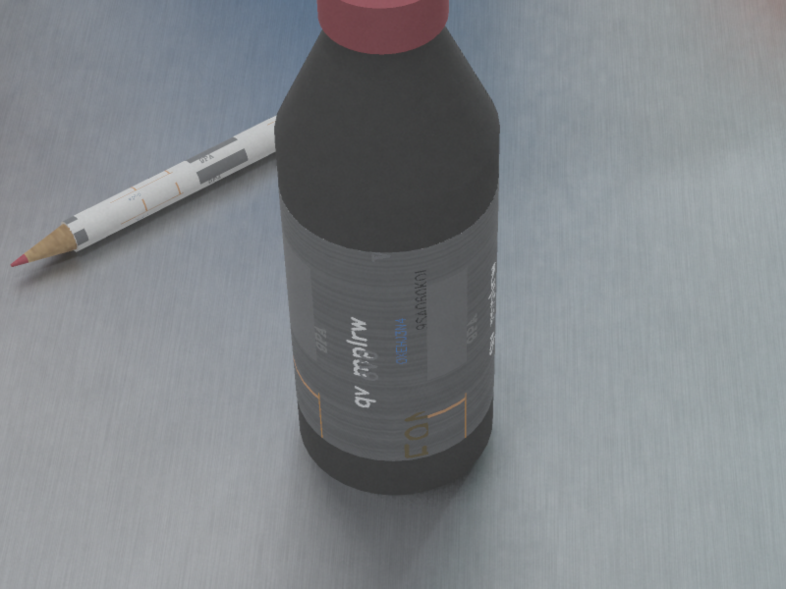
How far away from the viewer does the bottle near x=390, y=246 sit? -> The bottle near x=390, y=246 appears at a camera distance of 18.7 inches.
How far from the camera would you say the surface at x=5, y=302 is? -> The distance between the lens and the surface at x=5, y=302 is 23.5 inches.
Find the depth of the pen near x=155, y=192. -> The scene depth at the pen near x=155, y=192 is 24.2 inches.
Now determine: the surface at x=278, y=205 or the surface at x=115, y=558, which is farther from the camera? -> Checking the surface at x=278, y=205 against the surface at x=115, y=558, the farther from the camera turns out to be the surface at x=278, y=205.
